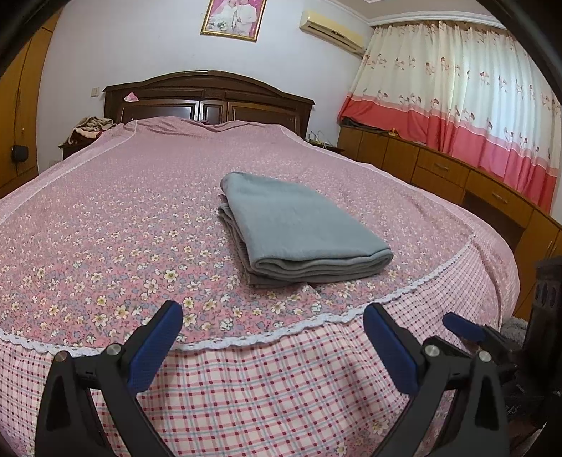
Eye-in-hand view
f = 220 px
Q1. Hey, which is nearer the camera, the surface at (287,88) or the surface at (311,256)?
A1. surface at (311,256)

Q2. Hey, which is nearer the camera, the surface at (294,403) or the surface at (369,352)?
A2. surface at (294,403)

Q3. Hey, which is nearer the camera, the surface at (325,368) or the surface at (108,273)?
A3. surface at (325,368)

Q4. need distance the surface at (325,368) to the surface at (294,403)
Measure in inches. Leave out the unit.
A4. 1.4

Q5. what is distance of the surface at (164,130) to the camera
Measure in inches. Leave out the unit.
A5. 57.4

